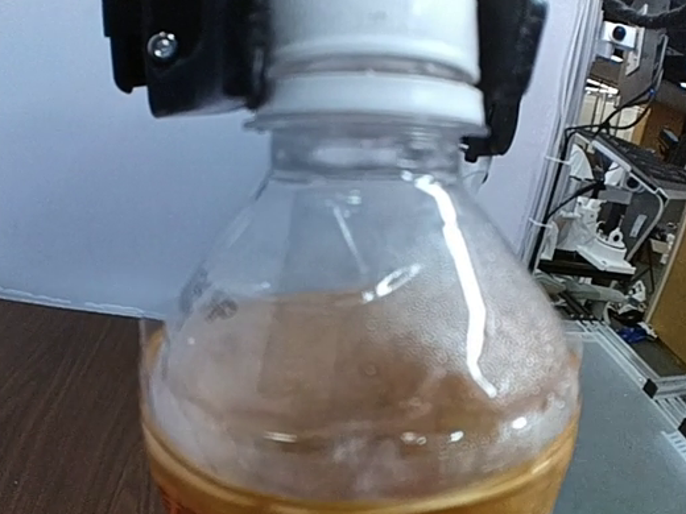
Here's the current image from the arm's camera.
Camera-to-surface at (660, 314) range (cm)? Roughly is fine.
246
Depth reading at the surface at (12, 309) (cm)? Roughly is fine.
62
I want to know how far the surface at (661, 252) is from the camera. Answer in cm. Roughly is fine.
343
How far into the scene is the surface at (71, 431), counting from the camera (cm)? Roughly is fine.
43
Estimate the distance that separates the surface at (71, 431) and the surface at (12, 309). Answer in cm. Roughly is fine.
34
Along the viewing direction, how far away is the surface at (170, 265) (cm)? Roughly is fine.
69
